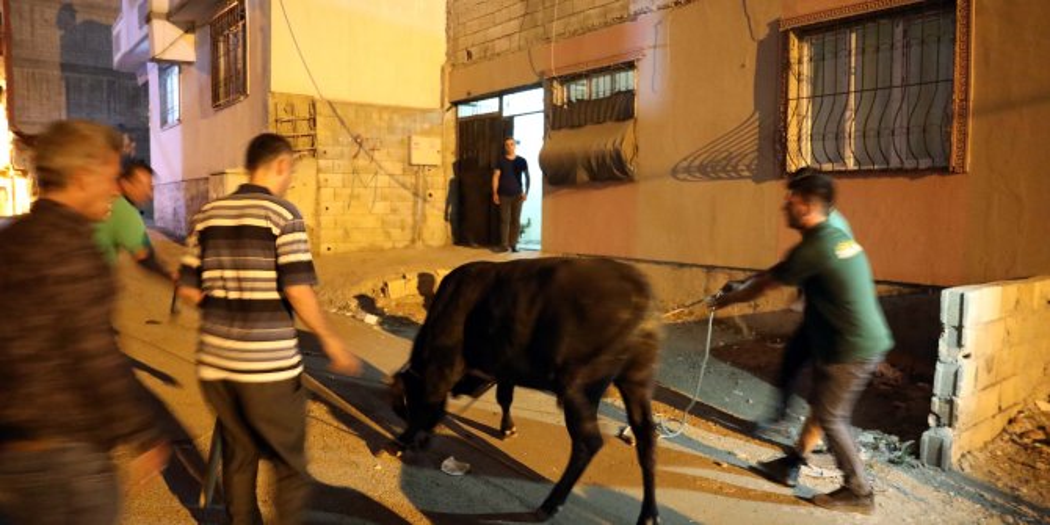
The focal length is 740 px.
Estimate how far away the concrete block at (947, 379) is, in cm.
437.9
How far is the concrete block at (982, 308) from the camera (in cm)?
443.9
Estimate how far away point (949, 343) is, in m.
4.367
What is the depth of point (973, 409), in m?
4.547
